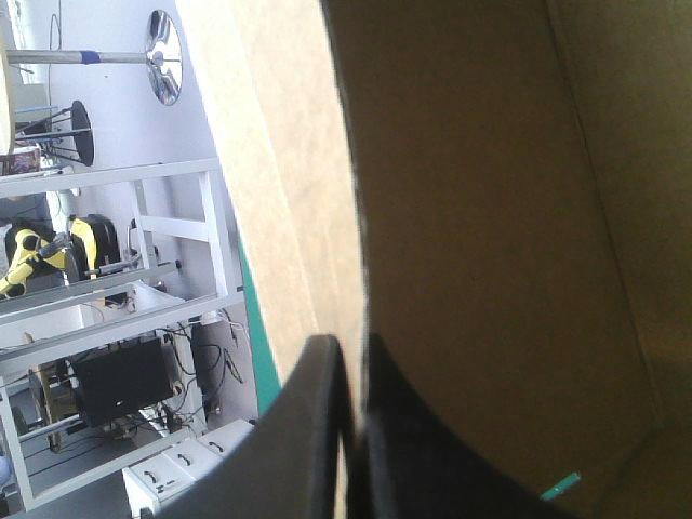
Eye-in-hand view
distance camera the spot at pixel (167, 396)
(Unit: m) 2.932 m
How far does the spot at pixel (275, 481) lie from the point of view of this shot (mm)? 66 mm
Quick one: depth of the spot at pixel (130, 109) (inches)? 121.4 in
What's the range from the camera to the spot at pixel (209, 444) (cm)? 240.3 cm
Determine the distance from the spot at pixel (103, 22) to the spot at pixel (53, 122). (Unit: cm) 140.6 cm
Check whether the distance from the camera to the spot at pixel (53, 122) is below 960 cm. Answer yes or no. yes
